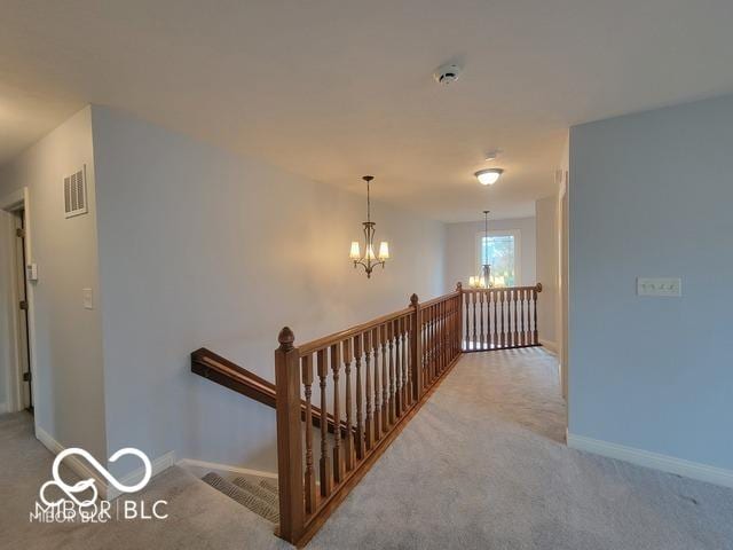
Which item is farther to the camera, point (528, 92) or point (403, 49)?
point (528, 92)

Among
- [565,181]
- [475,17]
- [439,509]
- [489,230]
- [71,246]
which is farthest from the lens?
[489,230]

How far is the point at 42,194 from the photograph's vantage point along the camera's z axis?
2371 mm

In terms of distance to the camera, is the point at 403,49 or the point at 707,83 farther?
the point at 707,83

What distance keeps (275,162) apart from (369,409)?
7.28 ft

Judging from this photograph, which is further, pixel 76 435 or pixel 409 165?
pixel 409 165

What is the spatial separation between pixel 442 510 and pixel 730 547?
4.15 feet

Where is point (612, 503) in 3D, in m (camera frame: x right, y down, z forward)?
(1.31, 1.22, 1.79)

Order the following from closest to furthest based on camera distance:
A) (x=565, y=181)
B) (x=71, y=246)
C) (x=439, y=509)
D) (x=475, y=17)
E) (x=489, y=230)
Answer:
1. (x=475, y=17)
2. (x=439, y=509)
3. (x=71, y=246)
4. (x=565, y=181)
5. (x=489, y=230)

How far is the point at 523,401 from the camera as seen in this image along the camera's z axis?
3100 millimetres

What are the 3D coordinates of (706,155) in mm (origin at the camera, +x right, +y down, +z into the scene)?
(1993, -702, 1959)

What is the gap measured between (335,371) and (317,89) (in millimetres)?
1546

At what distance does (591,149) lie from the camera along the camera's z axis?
7.34 feet

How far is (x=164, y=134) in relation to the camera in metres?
2.21

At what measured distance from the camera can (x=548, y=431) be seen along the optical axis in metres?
2.55

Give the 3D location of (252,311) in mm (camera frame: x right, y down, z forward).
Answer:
(-975, 309, 2857)

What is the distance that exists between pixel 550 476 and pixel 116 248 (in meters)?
2.92

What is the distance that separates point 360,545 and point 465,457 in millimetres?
966

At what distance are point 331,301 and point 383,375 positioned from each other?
5.09 ft

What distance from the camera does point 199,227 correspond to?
243 cm

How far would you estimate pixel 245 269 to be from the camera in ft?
9.18

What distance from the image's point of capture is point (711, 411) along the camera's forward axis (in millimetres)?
1974

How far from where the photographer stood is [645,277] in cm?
212
